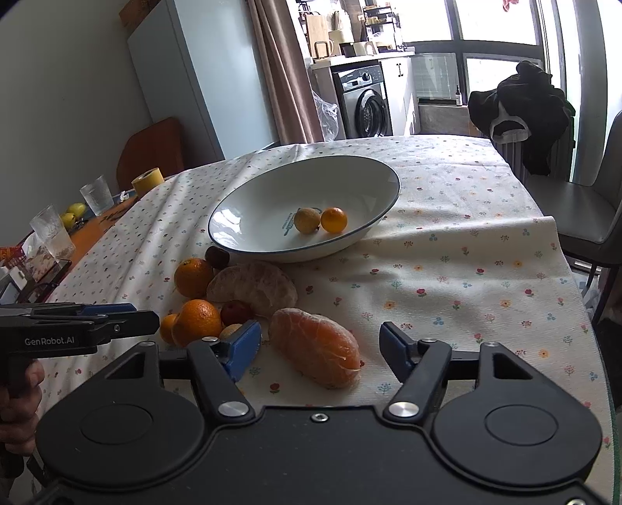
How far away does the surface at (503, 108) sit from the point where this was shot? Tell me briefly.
Close to 0.851 m.
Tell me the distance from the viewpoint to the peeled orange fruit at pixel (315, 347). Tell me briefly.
0.172 m.
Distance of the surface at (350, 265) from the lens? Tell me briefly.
Maybe 0.250 m.
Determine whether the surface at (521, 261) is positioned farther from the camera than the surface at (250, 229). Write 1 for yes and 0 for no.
0
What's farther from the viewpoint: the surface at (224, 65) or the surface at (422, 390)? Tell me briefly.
I'd go with the surface at (224, 65).
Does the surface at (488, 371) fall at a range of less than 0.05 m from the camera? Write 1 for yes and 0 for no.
0
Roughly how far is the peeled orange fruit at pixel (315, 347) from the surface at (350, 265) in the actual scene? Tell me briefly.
About 0.096 m apart.
